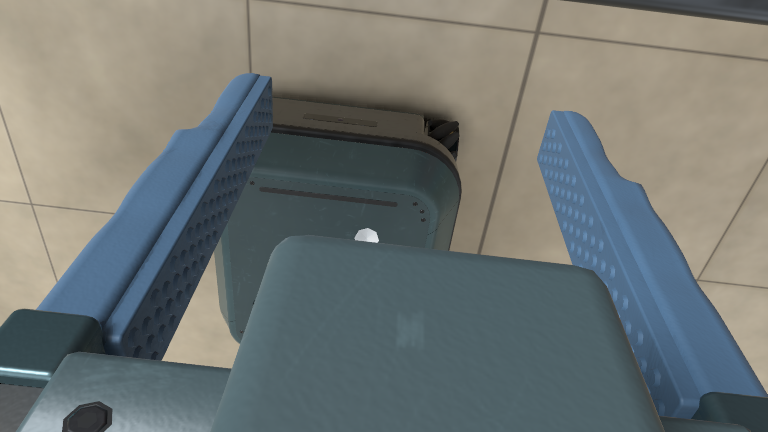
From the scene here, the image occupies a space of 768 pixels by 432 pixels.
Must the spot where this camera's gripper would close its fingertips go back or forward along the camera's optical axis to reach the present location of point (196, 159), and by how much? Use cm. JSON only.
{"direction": "back", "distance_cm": 4.8}

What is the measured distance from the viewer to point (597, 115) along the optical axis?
3.741ft

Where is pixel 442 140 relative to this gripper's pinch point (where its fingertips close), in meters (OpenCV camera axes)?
(0.106, -0.117, 0.911)

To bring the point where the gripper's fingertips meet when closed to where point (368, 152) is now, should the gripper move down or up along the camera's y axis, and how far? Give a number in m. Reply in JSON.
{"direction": "up", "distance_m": 0.083}

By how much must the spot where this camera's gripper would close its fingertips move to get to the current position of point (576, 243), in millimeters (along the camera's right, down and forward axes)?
(37, 35, -36)

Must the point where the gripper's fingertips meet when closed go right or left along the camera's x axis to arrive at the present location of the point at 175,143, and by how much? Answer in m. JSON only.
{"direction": "left", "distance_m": 0.054}

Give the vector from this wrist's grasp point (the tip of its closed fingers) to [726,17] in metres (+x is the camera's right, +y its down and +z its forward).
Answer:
(0.163, -0.070, 0.111)

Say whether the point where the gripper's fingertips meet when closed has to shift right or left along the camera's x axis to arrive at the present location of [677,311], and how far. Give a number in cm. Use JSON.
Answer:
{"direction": "right", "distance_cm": 4.3}

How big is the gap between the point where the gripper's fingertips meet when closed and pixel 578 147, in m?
0.050

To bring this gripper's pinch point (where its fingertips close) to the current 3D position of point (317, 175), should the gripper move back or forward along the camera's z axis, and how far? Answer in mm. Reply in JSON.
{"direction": "forward", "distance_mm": 795}

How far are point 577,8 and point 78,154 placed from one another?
43.46 inches

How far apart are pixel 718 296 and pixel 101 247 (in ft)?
5.259

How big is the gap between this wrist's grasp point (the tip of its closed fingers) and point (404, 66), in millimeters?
974

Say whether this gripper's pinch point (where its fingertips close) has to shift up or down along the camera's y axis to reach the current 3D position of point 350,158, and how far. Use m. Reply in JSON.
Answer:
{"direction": "up", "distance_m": 0.072}

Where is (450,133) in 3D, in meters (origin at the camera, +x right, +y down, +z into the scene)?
(0.141, -0.175, 1.182)

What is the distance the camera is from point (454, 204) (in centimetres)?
104.0

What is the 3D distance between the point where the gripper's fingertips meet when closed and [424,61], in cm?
97.0

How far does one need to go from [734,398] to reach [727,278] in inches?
60.04

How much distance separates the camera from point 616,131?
1159 millimetres

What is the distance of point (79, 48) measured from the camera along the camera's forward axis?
1116 millimetres
